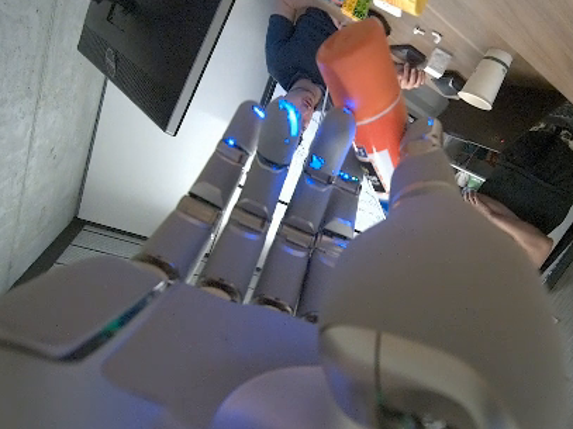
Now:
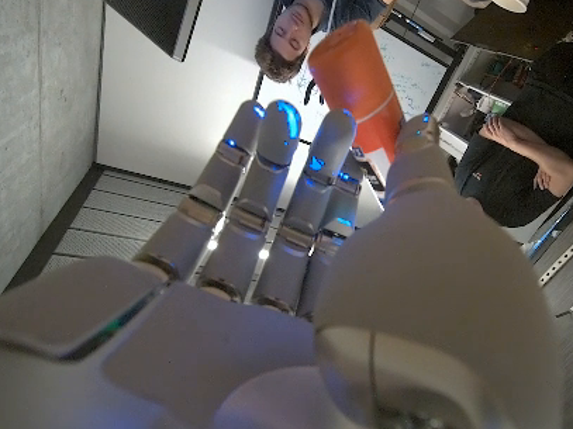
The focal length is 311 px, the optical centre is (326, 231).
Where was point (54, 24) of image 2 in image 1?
[54, 90]
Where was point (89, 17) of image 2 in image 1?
[90, 86]
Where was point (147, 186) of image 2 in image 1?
[127, 243]
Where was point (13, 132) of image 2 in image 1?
out of view
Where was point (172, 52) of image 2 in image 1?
[166, 126]
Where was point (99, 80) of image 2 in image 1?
[92, 140]
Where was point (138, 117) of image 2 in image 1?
[127, 175]
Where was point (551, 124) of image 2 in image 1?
[522, 201]
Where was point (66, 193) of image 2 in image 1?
[40, 248]
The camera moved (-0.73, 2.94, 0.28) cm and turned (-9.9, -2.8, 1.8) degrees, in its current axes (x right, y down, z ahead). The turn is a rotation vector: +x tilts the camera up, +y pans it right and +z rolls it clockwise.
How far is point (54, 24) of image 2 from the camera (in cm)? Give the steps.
Same point in image 1: (54, 90)
Lens distortion: small, but non-square pixels can throw off triangulation
Depth ≈ 124.6 cm
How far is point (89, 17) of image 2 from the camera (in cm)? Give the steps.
Same point in image 1: (90, 86)
Lens distortion: small, but non-square pixels can throw off triangulation
Depth ≈ 157.0 cm
